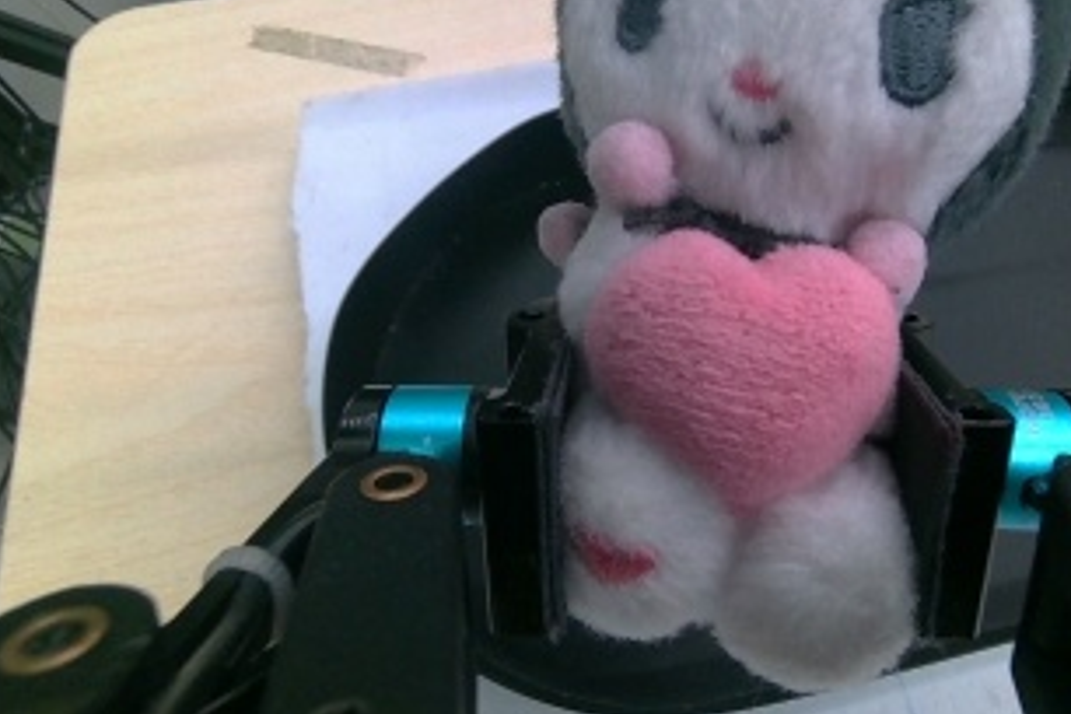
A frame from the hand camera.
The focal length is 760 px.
I'm about to grab the pink heart @ [743, 355]. How wide is it (inches)? Reply in plain English.
Answer: Around 1.2 inches, I'd say.
Using depth, how far is the pink heart @ [743, 355] from the small plush toy @ [771, 271] (inches)? Reply in plain English.
Answer: I'd say 0.4 inches.
